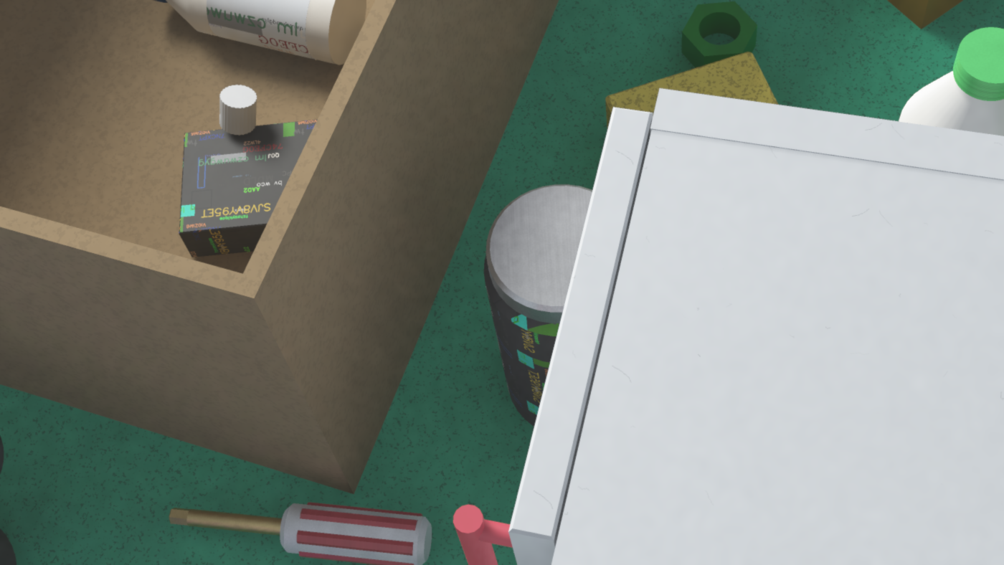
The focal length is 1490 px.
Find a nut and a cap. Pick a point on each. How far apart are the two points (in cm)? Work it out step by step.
Nut: at (717, 23), depth ≈ 89.6 cm
Cap: at (237, 110), depth ≈ 84.5 cm
Offset across the image ≈ 28.5 cm
Depth offset = 89.6 - 84.5 = 5.1 cm
Total distance = √(offset across the image² + depth offset²) = √(28.5² + 5.1²) = 29.0 cm
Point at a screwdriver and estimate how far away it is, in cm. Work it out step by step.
Pixel: (330, 531)
Edges: (169, 515), (430, 542)
Apparent size = √((430 - 169)² + (542 - 515)²) = 262 px
True size ≈ 13.8 cm
Depth = focal length × true size / apparent size = 1490 × 13.8 / 262 = 78.5 cm
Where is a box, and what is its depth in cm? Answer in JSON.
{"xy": [235, 184], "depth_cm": 84.7}
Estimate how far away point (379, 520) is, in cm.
74.7
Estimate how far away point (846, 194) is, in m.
0.493
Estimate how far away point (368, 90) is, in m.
0.654
